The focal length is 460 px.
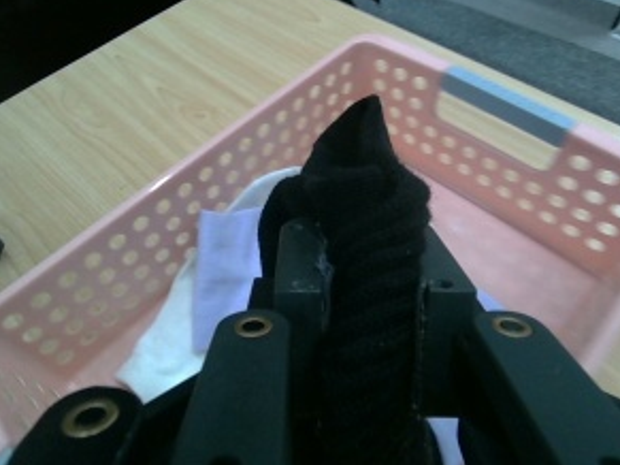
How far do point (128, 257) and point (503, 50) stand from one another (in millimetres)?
1406

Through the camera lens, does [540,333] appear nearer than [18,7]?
Yes

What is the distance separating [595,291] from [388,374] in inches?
9.62

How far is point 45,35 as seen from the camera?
1017 millimetres

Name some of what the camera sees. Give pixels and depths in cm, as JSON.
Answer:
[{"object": "black sock", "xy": [363, 216], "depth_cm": 8.7}]

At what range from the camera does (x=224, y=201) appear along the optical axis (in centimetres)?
28.9

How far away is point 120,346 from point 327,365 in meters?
0.238

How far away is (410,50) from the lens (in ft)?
0.956

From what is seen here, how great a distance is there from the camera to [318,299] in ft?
0.255

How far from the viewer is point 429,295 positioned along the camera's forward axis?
0.075 m

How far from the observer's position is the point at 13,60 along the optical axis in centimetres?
99.9

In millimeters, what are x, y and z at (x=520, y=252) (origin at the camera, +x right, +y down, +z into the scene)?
(134, 13, 293)

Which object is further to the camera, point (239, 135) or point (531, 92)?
point (531, 92)

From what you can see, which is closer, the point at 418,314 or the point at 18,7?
the point at 418,314

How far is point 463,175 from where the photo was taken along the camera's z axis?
1.020 ft

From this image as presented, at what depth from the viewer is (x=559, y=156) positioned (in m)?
0.252

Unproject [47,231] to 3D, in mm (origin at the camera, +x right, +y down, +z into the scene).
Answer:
(-192, -1, 340)

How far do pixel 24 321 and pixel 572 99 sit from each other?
136.0 centimetres
